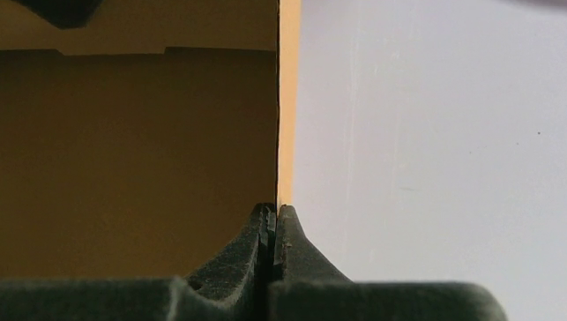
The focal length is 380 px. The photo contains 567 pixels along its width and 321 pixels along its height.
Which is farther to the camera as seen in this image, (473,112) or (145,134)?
(473,112)

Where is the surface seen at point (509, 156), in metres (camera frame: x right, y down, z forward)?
(0.310, -0.005, 0.515)

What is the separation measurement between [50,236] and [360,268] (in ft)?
1.549

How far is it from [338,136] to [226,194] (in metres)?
0.400

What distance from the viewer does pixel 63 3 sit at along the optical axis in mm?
150

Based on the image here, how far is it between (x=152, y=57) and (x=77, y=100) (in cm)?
4.9

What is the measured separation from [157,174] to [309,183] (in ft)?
1.329

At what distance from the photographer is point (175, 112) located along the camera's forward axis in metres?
0.196

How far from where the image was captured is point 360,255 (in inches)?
23.16

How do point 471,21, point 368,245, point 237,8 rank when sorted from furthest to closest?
point 368,245, point 471,21, point 237,8

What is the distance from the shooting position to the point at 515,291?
0.529 metres

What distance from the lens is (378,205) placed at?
57.3 cm

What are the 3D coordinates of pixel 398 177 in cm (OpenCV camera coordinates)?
(17.0, 2.6, 56.2)

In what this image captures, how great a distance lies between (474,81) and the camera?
0.518m

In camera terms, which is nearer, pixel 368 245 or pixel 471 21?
pixel 471 21

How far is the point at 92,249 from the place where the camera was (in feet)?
0.678

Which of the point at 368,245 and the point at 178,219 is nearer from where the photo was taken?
the point at 178,219

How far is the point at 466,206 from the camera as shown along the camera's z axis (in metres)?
0.537

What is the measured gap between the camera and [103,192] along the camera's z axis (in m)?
0.205

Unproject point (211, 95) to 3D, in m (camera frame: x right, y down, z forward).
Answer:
(-0.036, -0.032, 0.192)

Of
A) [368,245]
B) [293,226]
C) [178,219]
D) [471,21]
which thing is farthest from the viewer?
[368,245]

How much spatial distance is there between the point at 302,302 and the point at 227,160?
6.40 inches

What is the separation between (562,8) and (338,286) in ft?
2.005
